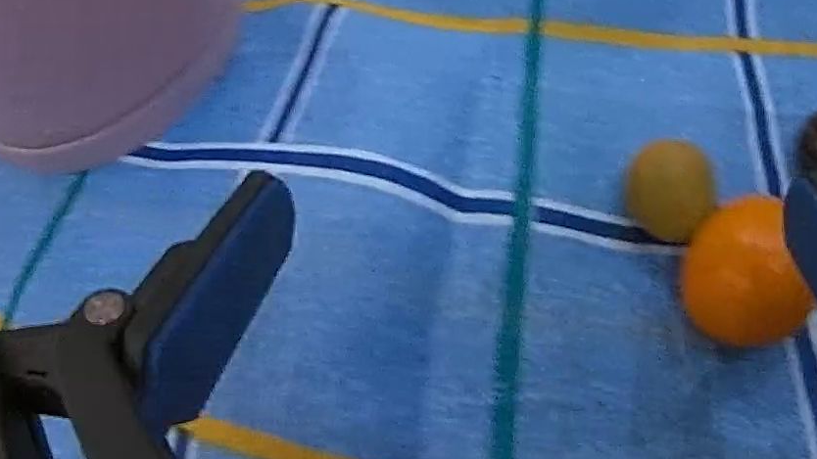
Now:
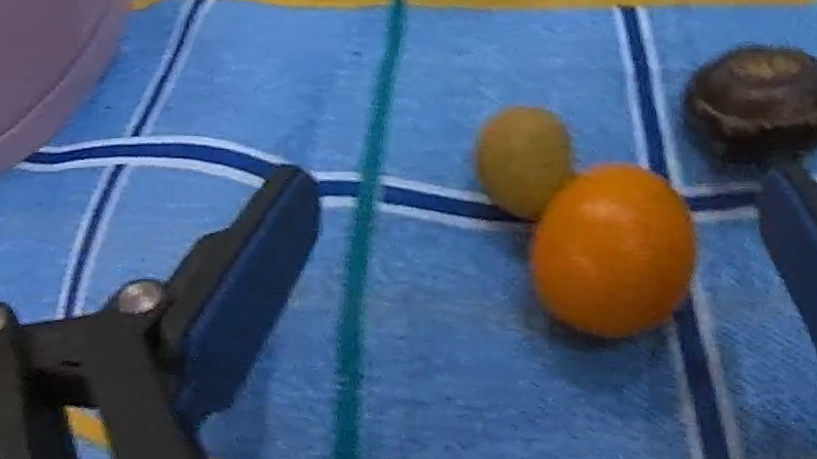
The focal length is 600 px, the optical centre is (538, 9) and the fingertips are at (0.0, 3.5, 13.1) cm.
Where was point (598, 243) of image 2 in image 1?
[751, 266]
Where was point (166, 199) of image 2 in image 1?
[317, 208]
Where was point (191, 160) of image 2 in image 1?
[341, 172]
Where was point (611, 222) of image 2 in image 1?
[757, 248]
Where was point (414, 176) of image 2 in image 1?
[563, 198]
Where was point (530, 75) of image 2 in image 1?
[663, 110]
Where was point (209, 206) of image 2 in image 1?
[365, 217]
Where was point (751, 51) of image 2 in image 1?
out of view
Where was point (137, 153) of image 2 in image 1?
[276, 159]
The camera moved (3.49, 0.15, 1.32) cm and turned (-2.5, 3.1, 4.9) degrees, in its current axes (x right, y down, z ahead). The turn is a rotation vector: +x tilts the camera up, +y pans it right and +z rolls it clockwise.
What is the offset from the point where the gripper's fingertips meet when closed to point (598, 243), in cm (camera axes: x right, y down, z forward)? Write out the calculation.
Same point in image 1: (751, 266)
Lens distortion: too large to triangulate
Depth by eye ≈ 11.4 cm
Right of the camera ≈ 1.2 cm
Down from the camera ≈ 4.7 cm
From the fingertips = (right, down, depth) − fingertips = (1.2, 4.7, 11.4) − (0.0, 3.5, 13.1) = (1.2, 1.2, -1.7) cm
Between the fingers? yes
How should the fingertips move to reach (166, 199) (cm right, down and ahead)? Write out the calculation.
Same point in image 1: (317, 208)
Lens distortion: too large to triangulate
Depth by eye ≈ 12.6 cm
Right of the camera ≈ -9.5 cm
Down from the camera ≈ 4.8 cm
From the fingertips = (right, down, depth) − fingertips = (-9.5, 4.8, 12.6) − (0.0, 3.5, 13.1) = (-9.5, 1.3, -0.5) cm
Between the fingers? no
